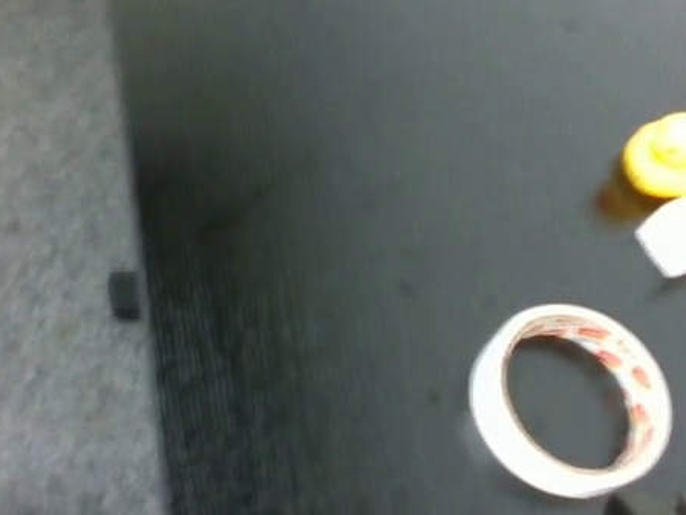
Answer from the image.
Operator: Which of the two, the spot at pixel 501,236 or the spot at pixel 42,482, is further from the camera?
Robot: spot at pixel 42,482
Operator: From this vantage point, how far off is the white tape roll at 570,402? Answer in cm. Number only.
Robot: 46.3
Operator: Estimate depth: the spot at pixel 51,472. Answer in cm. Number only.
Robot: 101.7
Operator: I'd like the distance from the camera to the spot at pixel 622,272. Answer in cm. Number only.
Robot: 49.9
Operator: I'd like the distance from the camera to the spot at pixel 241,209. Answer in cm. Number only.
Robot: 44.5
